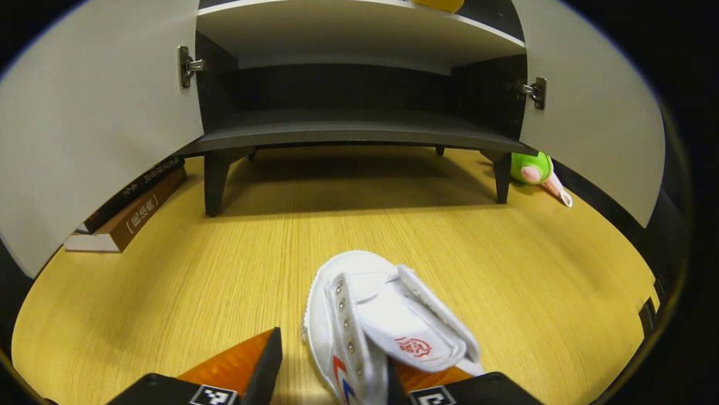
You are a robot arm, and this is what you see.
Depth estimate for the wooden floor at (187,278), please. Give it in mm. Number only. 201
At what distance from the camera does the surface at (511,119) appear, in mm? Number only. 313
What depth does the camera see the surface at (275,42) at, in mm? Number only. 300
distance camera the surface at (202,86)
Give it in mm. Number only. 234
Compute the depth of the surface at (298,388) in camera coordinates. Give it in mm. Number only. 122
